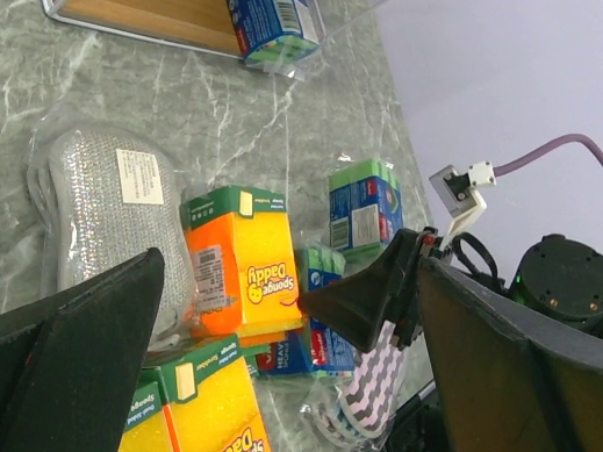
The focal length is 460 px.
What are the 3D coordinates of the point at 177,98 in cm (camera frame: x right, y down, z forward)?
(-12.3, -12.6, 44.5)

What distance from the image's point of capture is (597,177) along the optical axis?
0.723m

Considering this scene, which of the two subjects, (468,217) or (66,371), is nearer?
(66,371)

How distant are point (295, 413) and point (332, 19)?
2.022 feet

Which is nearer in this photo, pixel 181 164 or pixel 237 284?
pixel 237 284

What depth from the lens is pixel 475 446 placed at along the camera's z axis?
99 millimetres

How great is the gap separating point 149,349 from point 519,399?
9.83 inches

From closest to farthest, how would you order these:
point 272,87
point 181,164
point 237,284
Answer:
1. point 237,284
2. point 181,164
3. point 272,87

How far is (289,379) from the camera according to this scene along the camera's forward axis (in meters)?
0.437

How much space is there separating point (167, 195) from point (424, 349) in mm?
520

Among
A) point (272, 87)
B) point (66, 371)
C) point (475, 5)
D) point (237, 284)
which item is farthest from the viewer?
point (475, 5)

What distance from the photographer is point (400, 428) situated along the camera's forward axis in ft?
1.894

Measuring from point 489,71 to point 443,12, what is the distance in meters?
0.154

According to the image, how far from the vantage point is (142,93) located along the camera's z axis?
413mm

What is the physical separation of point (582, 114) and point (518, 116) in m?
0.099

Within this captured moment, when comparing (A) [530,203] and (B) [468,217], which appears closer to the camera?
(B) [468,217]

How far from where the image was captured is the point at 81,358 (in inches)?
3.90

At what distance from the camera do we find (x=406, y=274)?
1.113 ft

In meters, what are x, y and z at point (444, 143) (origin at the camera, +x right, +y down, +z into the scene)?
(0.277, -0.160, 0.872)

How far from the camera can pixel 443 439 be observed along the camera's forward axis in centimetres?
59.3

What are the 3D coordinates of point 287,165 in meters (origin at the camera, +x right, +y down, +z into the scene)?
(-0.017, -0.074, 0.557)

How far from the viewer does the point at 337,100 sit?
0.697 metres

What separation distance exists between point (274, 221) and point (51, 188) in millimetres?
181
